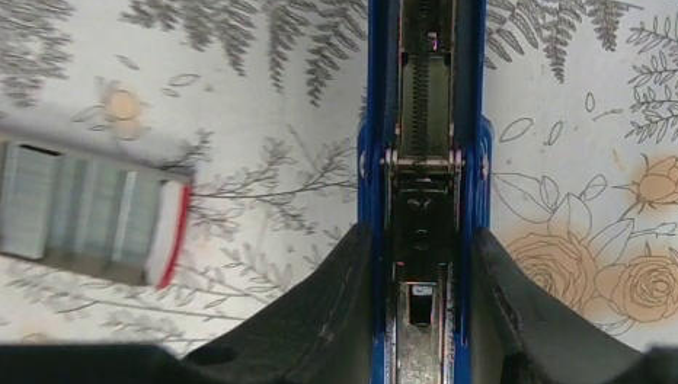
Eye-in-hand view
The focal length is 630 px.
### How far is the spot at (133, 319) away from the spot at (528, 368)? [cm]
19 cm

### Tell me the distance from the camera to the spot at (300, 114). [cm]
21 cm

### Looking at this photo, what's the depth of the spot at (133, 319)? [cm]
23 cm

### From this vantage point, how far off is the spot at (528, 368)? [cm]
7 cm

### The spot at (623, 32) and the spot at (338, 313): which one is nearer to the camera?
the spot at (338, 313)

### 27 cm — is the spot at (377, 243) closer than that to the camera? Return a boolean.
true

